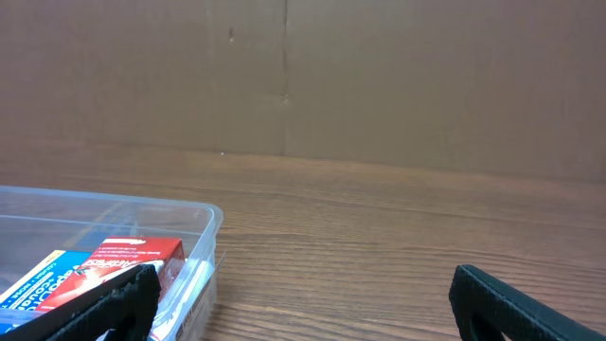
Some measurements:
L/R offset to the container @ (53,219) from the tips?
Left 251 millimetres.
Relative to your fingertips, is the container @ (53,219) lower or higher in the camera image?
Higher.
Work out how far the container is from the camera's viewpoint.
308 millimetres.
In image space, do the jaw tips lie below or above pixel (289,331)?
Above.
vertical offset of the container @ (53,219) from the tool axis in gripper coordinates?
Down 103 millimetres.
